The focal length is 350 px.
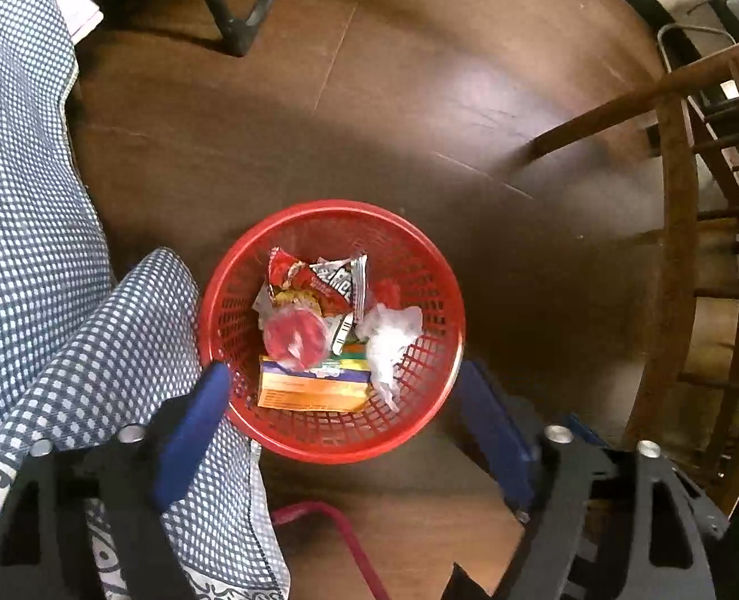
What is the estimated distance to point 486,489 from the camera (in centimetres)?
53.8

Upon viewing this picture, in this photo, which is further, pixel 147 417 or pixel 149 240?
pixel 149 240

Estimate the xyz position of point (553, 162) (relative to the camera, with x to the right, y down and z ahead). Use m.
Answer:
(0.342, -0.243, 0.537)

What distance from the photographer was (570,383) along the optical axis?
0.574 meters

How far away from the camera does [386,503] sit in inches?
19.18

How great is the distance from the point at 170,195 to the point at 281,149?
159 mm

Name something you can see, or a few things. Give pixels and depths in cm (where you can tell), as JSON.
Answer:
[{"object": "wooden chair", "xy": [680, 249]}, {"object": "red plastic lid", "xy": [296, 337], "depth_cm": 27.7}, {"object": "red mesh basket", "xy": [231, 305]}, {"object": "orange carton", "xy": [311, 390], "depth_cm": 29.7}]

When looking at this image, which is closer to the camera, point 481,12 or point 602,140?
point 481,12

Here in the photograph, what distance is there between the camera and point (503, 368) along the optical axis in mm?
525

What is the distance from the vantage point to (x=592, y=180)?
56.9cm

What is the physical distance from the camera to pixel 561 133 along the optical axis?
453 mm

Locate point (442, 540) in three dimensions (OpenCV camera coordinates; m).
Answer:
(0.143, 0.451, 0.525)

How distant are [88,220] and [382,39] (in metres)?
0.492

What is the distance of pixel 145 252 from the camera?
376 millimetres

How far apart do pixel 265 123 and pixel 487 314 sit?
422 millimetres

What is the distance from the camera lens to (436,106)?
0.469m

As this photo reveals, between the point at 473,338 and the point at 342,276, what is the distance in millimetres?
292

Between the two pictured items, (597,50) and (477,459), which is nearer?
(477,459)
